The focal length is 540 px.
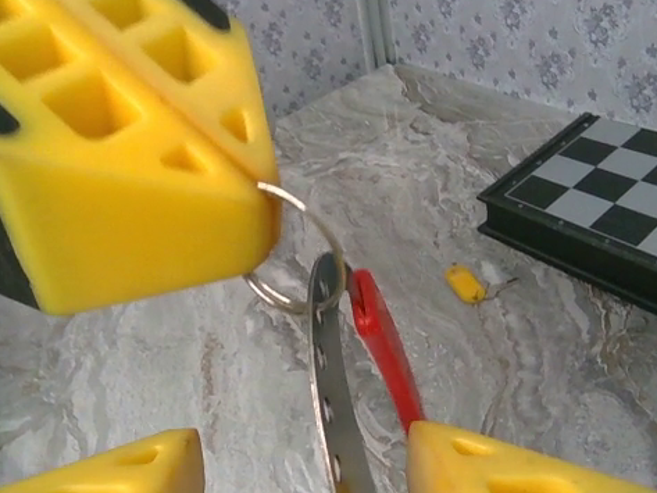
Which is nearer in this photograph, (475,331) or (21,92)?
(21,92)

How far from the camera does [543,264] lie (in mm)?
492

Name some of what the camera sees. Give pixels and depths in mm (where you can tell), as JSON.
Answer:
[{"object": "marble bench", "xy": [229, 385], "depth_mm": 457}, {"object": "thin grey wire keyring", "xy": [300, 209]}, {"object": "chessboard", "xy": [646, 211], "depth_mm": 460}]

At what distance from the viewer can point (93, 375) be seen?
494 millimetres

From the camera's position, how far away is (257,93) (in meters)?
0.088

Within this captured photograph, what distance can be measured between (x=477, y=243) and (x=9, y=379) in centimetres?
47.3

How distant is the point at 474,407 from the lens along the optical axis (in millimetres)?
401

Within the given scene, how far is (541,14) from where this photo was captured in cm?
66.1

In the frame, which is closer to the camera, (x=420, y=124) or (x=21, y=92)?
(x=21, y=92)

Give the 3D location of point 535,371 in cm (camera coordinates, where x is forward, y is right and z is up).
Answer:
(41.3, 15.4, -9.4)

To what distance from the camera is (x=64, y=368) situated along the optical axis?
1.662ft

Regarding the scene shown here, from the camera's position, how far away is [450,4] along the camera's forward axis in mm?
765

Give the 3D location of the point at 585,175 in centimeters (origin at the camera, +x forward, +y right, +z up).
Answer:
(51.0, 23.6, 6.5)

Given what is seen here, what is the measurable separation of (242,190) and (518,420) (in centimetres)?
36.7

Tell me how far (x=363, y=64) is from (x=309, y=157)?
30.2cm

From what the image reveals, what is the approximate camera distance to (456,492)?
6.8 cm

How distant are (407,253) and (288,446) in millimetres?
223

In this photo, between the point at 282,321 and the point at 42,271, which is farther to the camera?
the point at 282,321
